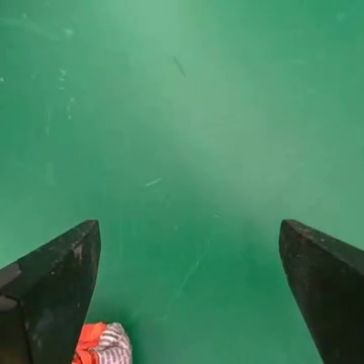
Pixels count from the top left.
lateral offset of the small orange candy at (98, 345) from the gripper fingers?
left by 3.6 cm
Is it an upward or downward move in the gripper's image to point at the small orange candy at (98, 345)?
down
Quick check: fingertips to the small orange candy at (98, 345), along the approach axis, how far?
0.5 cm
